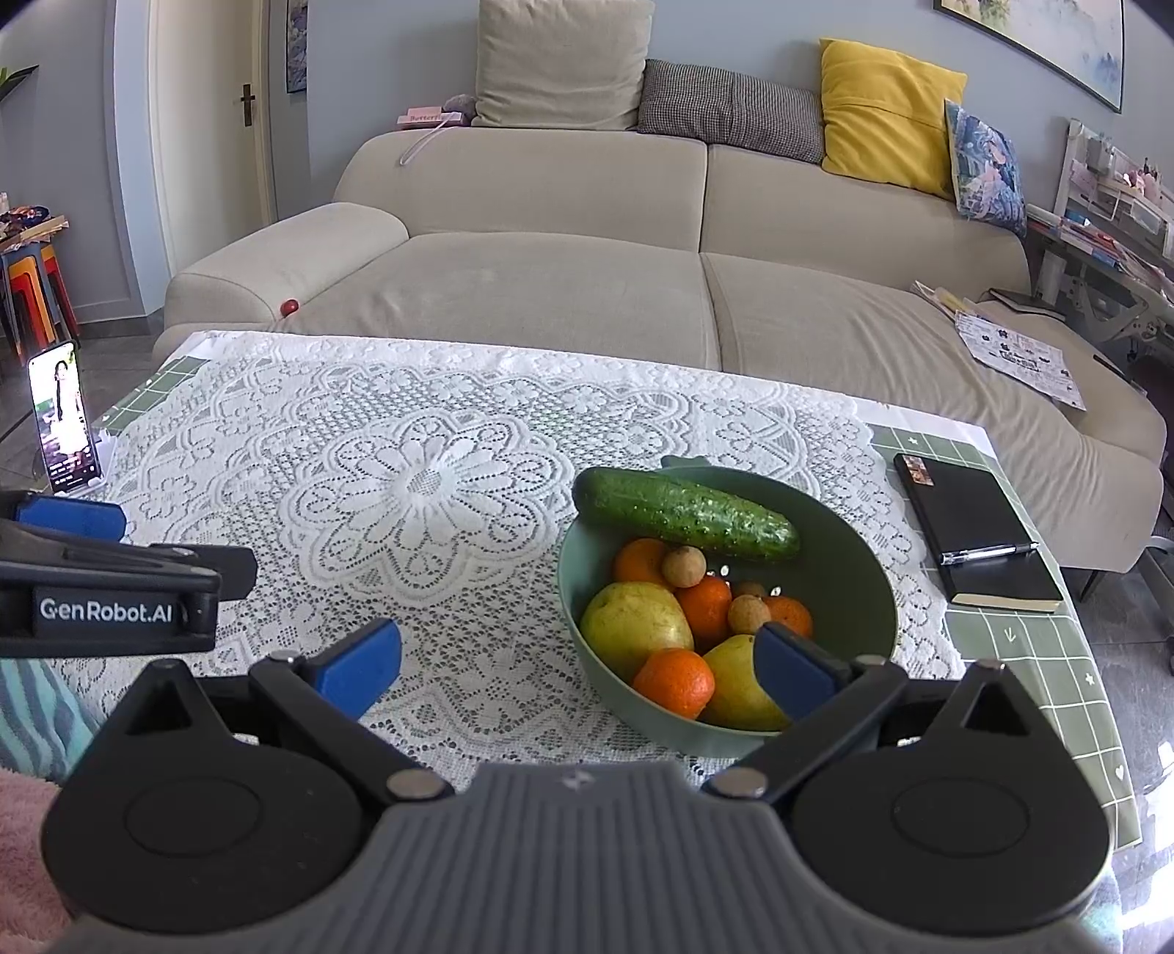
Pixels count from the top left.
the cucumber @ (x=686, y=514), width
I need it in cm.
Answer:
My estimate is 3.9cm.
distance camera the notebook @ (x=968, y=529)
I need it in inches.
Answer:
Estimated at 16.9in.
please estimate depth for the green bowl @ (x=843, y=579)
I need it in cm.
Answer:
32.4cm from the camera.
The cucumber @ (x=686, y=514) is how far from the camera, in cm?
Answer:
About 31.7cm from the camera.
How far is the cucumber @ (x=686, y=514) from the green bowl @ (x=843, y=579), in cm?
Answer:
Around 11.7cm.
